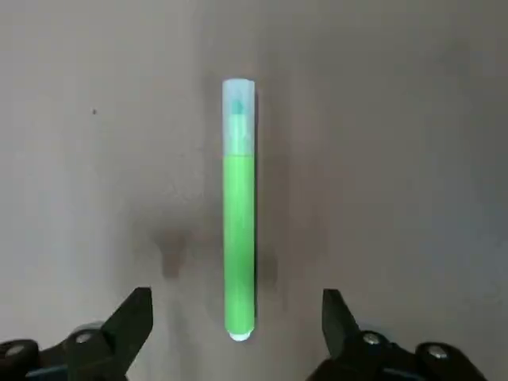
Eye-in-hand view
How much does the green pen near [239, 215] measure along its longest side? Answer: 13.4 cm.
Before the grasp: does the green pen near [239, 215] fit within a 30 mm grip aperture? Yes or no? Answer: Yes.
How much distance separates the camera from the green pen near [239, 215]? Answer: 15.5 cm.
